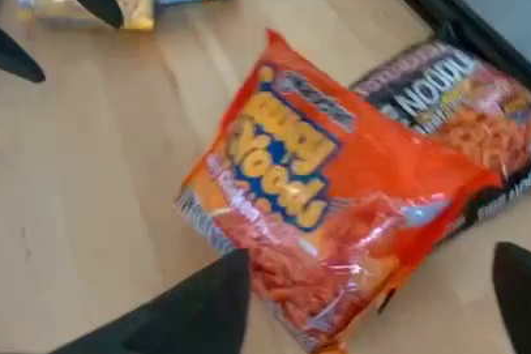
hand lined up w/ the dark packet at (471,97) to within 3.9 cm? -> no
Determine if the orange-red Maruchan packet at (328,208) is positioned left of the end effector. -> yes
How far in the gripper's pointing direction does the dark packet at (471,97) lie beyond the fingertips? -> 14.0 cm
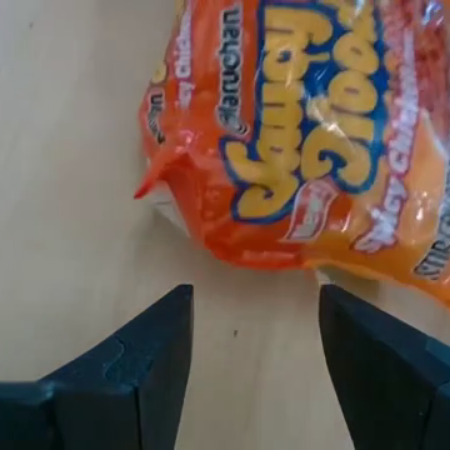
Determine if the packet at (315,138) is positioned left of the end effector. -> no
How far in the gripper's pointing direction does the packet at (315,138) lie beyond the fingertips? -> 2.2 cm
